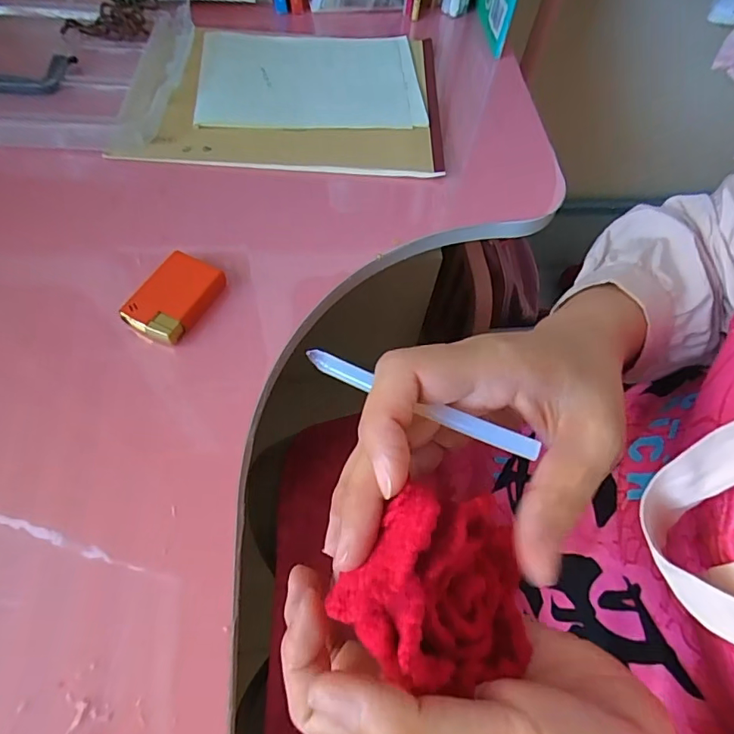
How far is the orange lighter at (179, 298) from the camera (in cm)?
29.7
